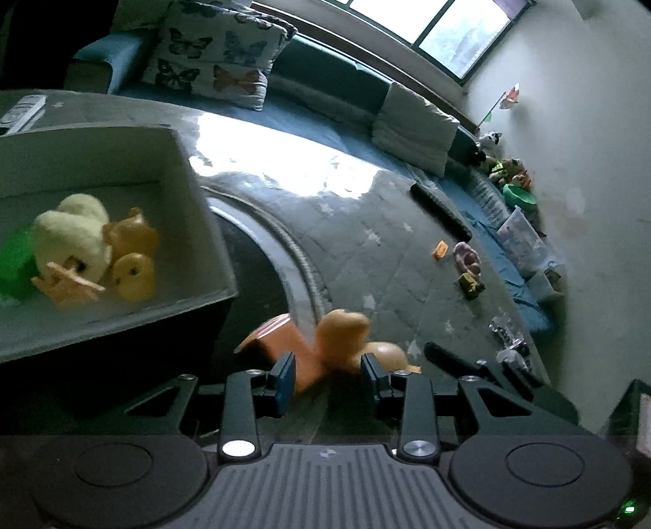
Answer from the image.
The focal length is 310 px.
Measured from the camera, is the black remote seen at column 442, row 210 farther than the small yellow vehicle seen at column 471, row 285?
yes
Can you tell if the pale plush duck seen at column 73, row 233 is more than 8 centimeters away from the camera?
yes
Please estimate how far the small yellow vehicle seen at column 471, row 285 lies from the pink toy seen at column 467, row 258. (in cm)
I get 8.3 centimeters.
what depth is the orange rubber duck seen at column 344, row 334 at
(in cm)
About 23.6 centimeters from the camera.
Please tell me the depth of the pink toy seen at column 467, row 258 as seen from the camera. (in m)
The pink toy seen at column 467, row 258 sits about 0.522 meters away.
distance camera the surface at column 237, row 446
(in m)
That's 0.060 meters.
